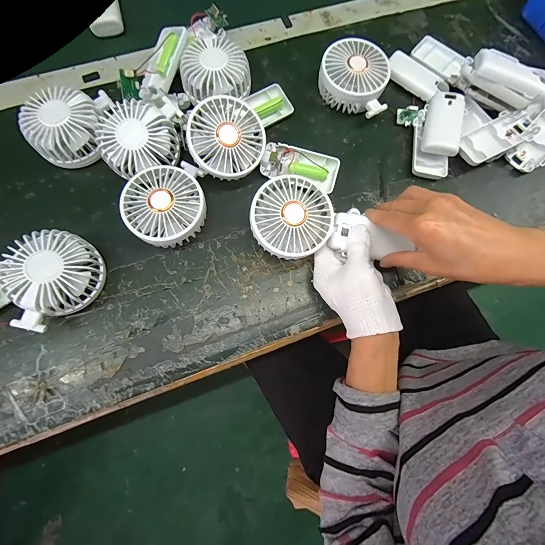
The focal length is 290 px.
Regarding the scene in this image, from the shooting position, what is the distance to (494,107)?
0.390 m

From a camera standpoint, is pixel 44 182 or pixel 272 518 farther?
pixel 272 518

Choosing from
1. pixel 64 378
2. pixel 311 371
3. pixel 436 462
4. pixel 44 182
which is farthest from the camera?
pixel 311 371

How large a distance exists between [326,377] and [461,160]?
351mm

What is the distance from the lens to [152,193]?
1.014ft

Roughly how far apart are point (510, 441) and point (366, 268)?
0.160 meters

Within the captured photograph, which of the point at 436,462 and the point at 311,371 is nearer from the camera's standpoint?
the point at 436,462

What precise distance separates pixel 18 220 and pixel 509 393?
52.7 centimetres

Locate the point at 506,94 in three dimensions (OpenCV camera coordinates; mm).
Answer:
(297, -225, 369)

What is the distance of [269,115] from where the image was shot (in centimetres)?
38.6

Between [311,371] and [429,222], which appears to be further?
[311,371]

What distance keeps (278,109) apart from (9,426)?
0.476 m

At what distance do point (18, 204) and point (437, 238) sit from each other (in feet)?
1.501

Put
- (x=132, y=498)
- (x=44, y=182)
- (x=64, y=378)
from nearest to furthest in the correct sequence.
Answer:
(x=64, y=378)
(x=44, y=182)
(x=132, y=498)

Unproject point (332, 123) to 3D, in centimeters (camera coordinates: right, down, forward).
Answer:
(8.2, -20.4, 39.8)

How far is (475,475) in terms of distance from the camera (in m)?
0.188

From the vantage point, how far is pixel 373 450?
0.870 ft

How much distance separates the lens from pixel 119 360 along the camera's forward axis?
1.033 feet

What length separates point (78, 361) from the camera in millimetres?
311

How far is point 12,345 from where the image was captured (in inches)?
12.38

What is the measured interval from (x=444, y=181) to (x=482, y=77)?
128mm

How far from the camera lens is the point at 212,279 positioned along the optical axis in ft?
1.116

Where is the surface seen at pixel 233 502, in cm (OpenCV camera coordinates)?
(-12.4, 73.7, 93.0)
